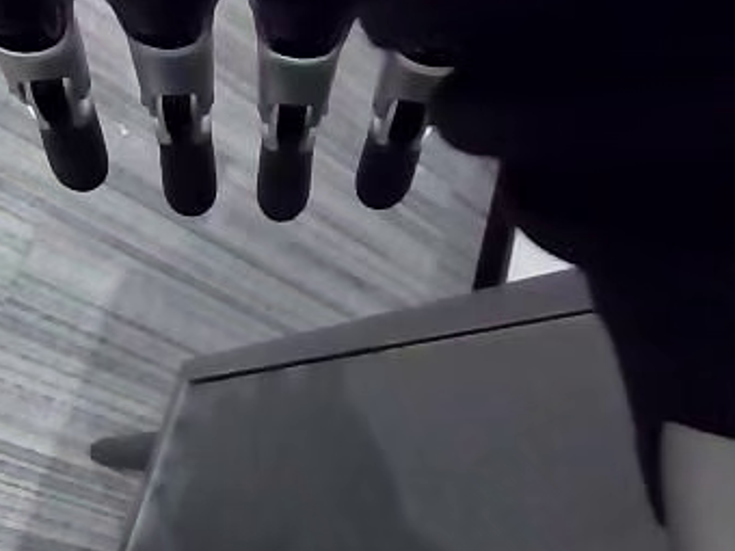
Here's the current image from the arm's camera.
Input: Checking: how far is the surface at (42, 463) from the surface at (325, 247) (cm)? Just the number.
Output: 37.3
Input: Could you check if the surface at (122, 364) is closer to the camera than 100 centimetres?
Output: Yes
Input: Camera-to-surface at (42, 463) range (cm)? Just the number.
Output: 54.8
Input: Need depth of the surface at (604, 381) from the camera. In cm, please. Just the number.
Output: 18.4
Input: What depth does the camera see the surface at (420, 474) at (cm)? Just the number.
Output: 22.4
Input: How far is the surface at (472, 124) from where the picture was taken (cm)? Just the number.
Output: 7.3
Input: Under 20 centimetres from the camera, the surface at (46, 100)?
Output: Yes
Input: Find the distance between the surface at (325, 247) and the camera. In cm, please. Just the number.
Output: 76.0
